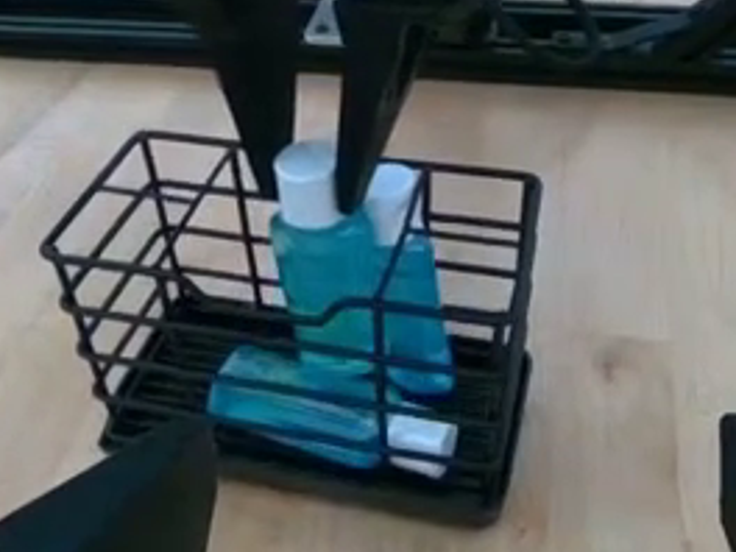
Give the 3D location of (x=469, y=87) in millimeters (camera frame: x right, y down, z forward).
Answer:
(60, -112, 538)

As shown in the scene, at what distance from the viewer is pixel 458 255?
0.428 meters

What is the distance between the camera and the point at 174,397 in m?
0.355

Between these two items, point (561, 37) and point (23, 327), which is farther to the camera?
point (561, 37)

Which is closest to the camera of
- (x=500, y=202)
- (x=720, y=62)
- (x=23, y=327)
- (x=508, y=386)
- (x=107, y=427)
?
(x=508, y=386)

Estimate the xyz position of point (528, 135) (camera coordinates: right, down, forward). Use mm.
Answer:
(88, -78, 499)

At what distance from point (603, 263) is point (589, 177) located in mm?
68

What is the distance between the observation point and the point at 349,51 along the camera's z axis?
25.0 centimetres

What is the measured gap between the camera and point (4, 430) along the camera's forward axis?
1.185ft

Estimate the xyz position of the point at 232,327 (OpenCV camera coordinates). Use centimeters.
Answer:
(-5.7, 2.2, 38.2)

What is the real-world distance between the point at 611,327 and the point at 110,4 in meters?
0.414

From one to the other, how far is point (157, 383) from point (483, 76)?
0.935ft

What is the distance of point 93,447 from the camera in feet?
1.158

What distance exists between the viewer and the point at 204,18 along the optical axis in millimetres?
257

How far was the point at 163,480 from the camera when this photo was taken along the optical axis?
0.087 metres

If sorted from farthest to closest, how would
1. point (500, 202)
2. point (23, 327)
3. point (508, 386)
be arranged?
point (500, 202), point (23, 327), point (508, 386)

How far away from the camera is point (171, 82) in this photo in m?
0.560

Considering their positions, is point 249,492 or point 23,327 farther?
point 23,327

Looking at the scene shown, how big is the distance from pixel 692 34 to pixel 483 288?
0.211m

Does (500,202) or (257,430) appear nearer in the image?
(257,430)

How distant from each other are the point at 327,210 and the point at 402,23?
0.066 meters

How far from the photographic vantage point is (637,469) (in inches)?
13.08

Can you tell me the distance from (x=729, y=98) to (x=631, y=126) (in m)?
0.067
